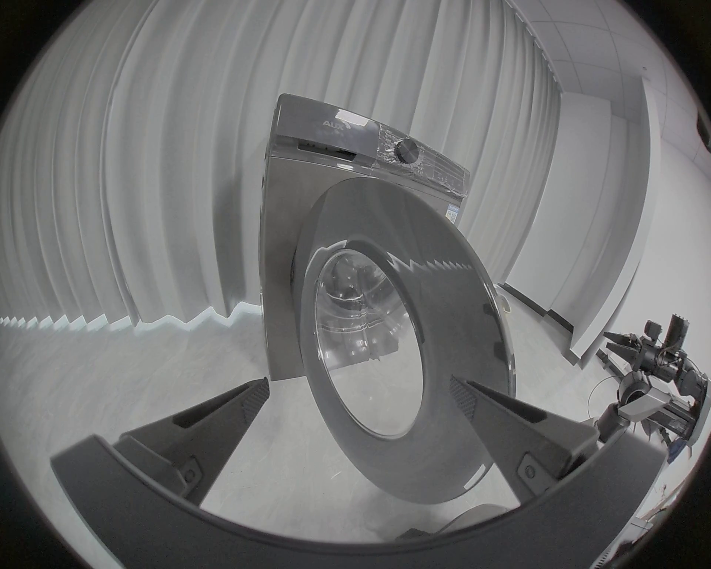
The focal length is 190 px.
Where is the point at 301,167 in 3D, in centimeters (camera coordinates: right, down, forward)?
(-10.2, -22.7, 33.1)

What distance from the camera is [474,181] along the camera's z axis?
1063mm

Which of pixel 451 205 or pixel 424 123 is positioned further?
pixel 424 123

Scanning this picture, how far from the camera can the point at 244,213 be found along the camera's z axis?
70.4cm

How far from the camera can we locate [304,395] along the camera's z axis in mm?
636

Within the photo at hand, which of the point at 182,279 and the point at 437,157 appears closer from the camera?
the point at 437,157

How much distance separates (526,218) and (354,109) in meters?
2.165

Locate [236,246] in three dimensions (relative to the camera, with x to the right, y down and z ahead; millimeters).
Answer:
(-514, -167, 754)

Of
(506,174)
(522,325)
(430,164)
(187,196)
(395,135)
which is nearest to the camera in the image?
(395,135)

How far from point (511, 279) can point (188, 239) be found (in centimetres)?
309.9

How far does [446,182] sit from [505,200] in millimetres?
1387

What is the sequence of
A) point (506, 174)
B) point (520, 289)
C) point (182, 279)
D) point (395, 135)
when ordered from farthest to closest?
point (520, 289), point (506, 174), point (182, 279), point (395, 135)

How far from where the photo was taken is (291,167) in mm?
325

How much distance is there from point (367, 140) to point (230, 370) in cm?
86.8

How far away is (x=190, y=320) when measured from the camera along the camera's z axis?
74.7cm

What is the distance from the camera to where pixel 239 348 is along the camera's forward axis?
739 millimetres

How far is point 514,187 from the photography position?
4.182 feet

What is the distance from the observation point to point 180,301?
0.671m

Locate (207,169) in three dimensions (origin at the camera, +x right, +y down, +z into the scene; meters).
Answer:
(-0.504, -0.395, 0.499)

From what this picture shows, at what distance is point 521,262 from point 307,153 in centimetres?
271.3

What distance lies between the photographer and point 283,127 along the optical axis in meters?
0.271

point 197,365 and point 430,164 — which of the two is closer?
point 430,164

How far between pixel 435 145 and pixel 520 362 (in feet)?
4.864
